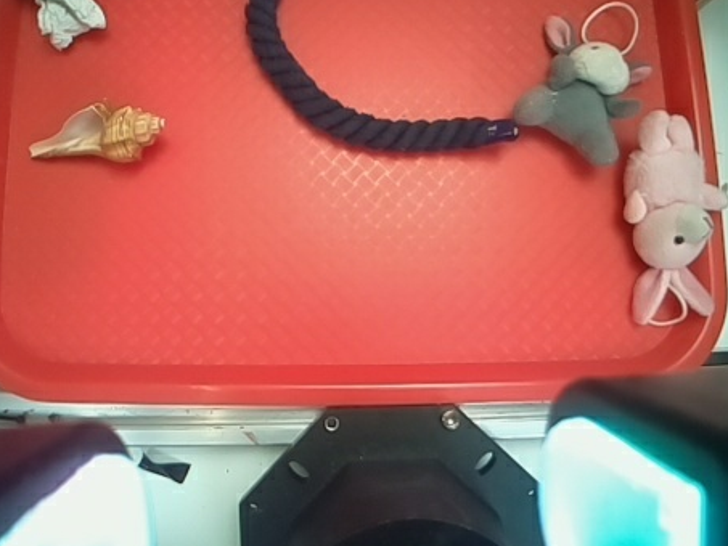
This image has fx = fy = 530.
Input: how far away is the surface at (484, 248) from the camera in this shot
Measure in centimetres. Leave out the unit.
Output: 28.8
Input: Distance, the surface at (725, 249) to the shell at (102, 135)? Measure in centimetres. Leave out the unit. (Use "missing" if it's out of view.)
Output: 34.0
